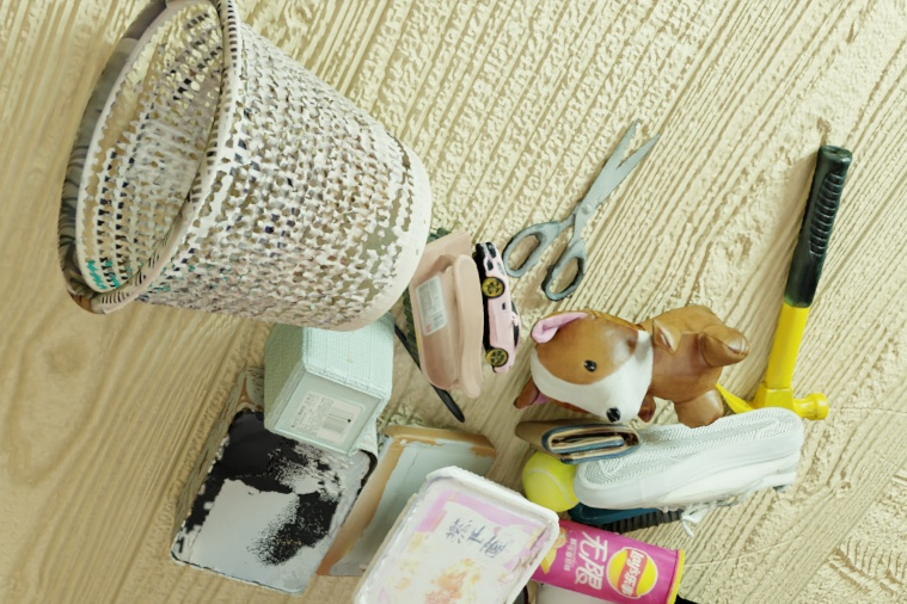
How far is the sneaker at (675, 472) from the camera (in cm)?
107.7
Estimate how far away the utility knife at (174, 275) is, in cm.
87.3
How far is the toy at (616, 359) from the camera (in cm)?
99.9
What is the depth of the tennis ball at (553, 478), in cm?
107.9
